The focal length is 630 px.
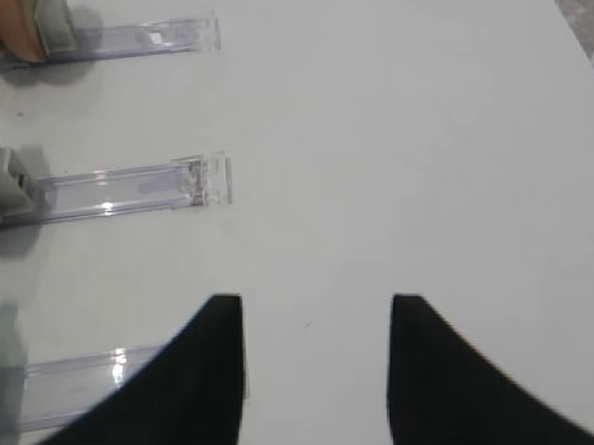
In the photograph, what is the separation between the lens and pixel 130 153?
0.426m

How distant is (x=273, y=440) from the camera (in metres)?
0.316

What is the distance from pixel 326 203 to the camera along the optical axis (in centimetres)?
39.5

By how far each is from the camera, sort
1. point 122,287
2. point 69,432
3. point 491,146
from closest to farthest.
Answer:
point 69,432, point 122,287, point 491,146

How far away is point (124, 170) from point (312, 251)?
138mm

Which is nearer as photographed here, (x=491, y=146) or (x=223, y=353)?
(x=223, y=353)

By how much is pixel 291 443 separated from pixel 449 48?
1.005 feet

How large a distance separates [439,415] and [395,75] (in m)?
0.398

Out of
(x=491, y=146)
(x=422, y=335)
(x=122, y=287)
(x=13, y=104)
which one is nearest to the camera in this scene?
(x=422, y=335)

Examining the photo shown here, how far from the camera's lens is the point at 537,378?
1.072 ft

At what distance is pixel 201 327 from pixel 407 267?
27.6 centimetres

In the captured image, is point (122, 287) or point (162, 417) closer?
point (162, 417)

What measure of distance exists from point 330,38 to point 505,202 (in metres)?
0.190

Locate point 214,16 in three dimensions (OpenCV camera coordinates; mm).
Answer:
(-66, -164, 501)

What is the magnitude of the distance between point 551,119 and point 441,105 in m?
0.074

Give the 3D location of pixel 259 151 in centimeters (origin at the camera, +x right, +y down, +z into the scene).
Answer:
(-2.5, -4.7, 42.2)

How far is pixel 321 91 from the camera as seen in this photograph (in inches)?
17.72

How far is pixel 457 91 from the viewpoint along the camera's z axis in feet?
1.452

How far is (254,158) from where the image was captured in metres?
0.418

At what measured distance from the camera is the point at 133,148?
0.428m

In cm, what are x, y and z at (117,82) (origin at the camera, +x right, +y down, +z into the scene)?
(-13.1, -10.3, 46.5)

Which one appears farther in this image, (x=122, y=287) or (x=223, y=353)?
(x=122, y=287)

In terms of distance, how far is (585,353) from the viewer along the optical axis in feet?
1.091
